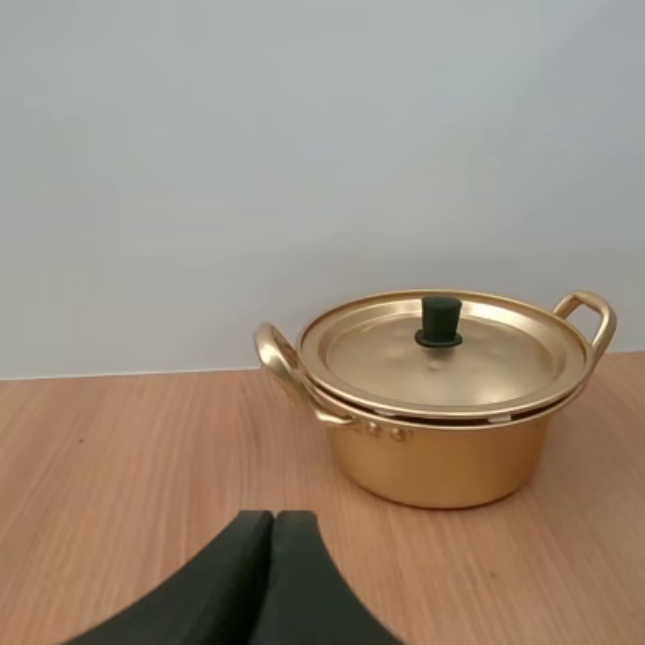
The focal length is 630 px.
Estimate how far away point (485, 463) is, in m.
0.326
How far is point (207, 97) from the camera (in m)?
0.406
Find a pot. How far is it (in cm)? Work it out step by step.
Location: (435, 388)
Endpoints: (435, 291), (435, 506)
Span in pixels = 506 - 291 = 215 px
Actual span ~ 12.1 cm
Distance from the camera = focal length * actual span / span in pixels = 630 * 12.1 / 215 = 35.5 cm
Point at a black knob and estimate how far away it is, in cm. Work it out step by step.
Location: (442, 309)
Endpoints: (438, 296), (438, 346)
Span in pixels = 346 - 296 = 50 px
Actual span ~ 2.9 cm
Distance from the camera = focal length * actual span / span in pixels = 630 * 2.9 / 50 = 36.5 cm
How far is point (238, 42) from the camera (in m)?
0.391
